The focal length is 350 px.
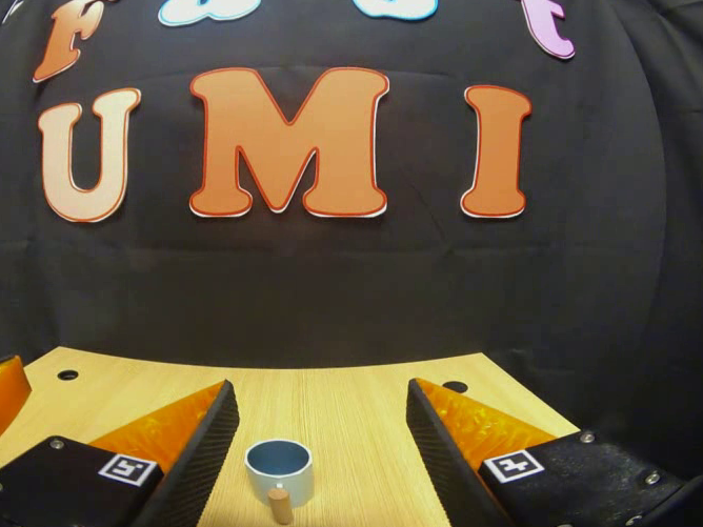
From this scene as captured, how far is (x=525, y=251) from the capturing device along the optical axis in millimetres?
692

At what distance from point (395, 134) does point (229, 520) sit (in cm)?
72.0

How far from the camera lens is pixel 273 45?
53.4 centimetres

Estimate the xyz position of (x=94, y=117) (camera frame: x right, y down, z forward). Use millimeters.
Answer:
(-525, -356, 516)

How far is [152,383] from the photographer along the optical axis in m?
0.557

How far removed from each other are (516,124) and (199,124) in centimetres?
64.0

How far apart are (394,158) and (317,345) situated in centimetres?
43.7

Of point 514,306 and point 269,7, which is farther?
point 514,306

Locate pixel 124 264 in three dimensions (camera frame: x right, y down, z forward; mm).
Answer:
(-454, 1, 592)

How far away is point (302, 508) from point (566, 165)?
87.4 centimetres

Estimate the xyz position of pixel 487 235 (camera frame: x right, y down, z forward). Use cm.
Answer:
(28.0, -6.6, 67.1)

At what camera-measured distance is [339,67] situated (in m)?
0.560

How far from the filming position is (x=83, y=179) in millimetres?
545

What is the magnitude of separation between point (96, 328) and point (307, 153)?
0.634 meters

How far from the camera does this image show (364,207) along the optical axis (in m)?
0.625

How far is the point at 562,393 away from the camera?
80.1 cm

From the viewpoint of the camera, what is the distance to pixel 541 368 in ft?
2.525

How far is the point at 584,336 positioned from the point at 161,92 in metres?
1.190

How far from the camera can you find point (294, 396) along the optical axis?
0.579 metres
